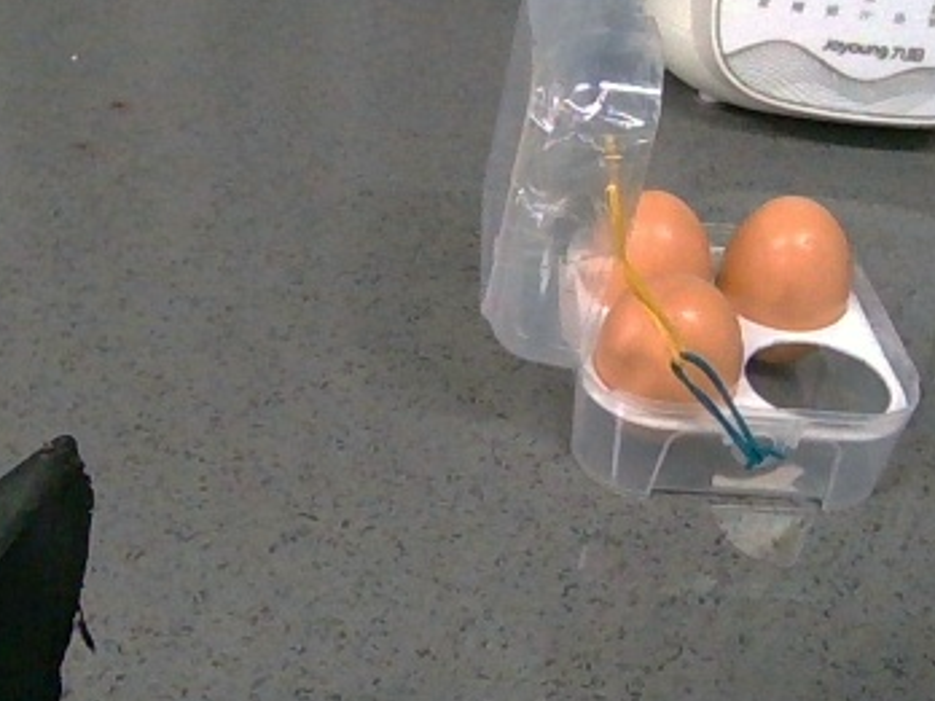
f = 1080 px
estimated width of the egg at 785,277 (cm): 4.0
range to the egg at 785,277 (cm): 33.7
